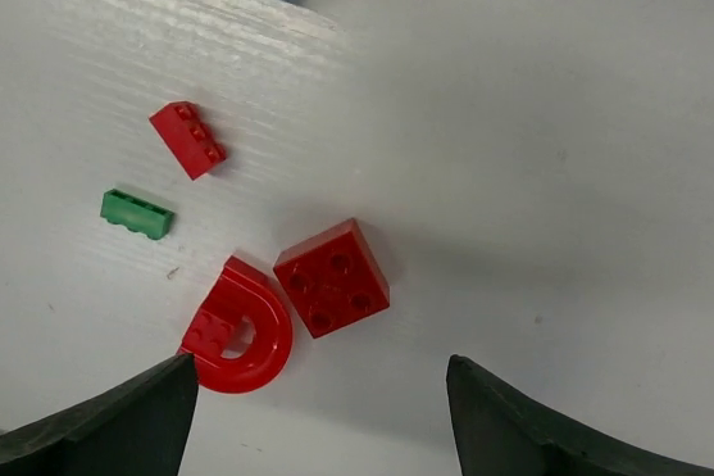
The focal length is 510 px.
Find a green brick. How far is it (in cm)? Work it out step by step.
Pixel: (121, 209)
Edge pixels: (102, 201), (169, 228)
Size in pixels = √((169 - 102)² + (228 - 201)²) = 72 px
Physical size ≈ 2.6 cm
Distance = focal length × physical size / size in pixels = 510 × 2.6 / 72 = 18.4 cm
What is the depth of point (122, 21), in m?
0.164
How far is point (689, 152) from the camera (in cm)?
16.8
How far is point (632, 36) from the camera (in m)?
0.155
